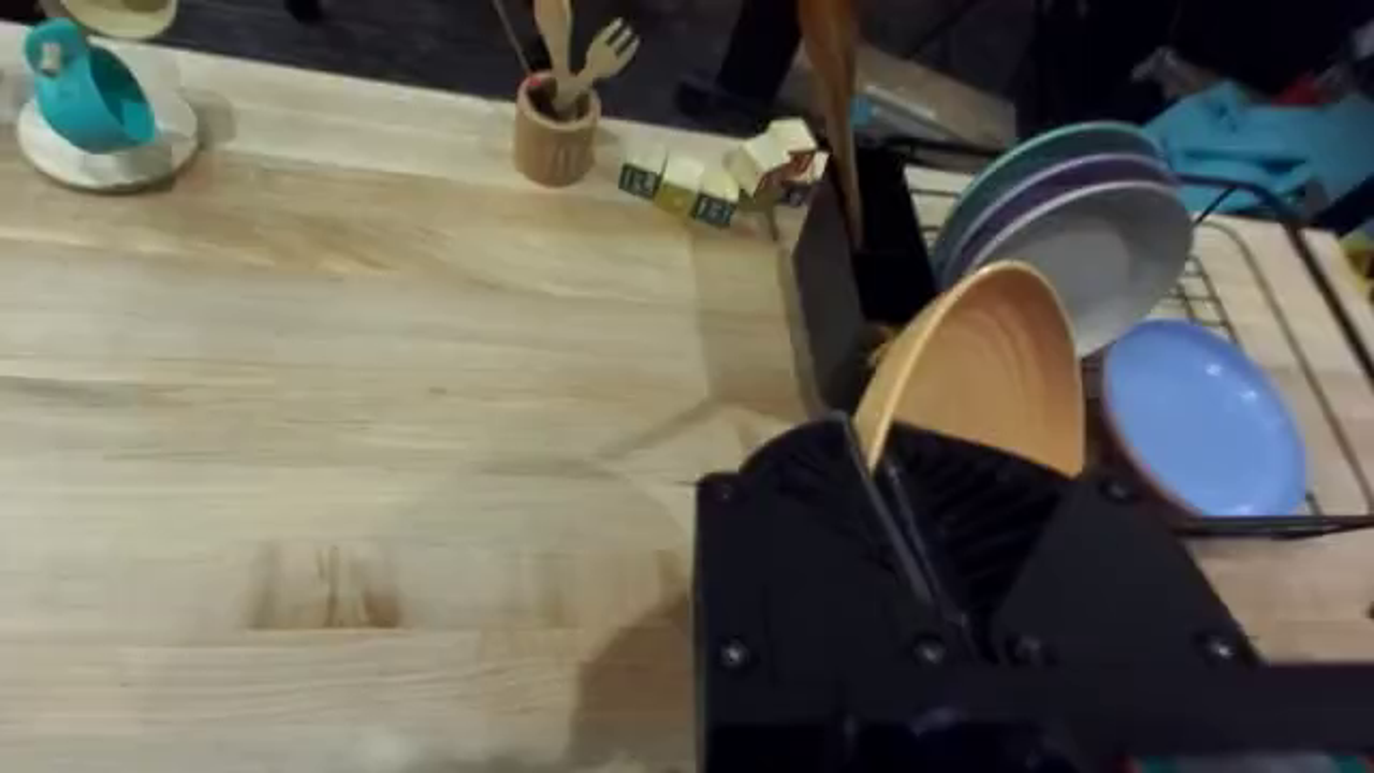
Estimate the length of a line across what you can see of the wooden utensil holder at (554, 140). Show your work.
Actual span ≈ 5.5 cm
Opposite edges: (517, 124), (593, 135)
Span in the image = √((593 - 517)² + (135 - 124)²) = 77 px
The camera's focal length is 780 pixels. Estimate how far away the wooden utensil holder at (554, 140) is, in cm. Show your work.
Depth = focal length · actual span / span in the image = 780 · 5.5 / 77 = 55.7 cm
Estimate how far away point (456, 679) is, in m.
0.423
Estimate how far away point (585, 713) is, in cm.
43.2
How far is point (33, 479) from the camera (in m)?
0.416
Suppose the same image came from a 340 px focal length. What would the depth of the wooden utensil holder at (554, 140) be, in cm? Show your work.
Depth = focal length · actual span / span in the image = 340 · 5.5 / 77 = 24.3 cm
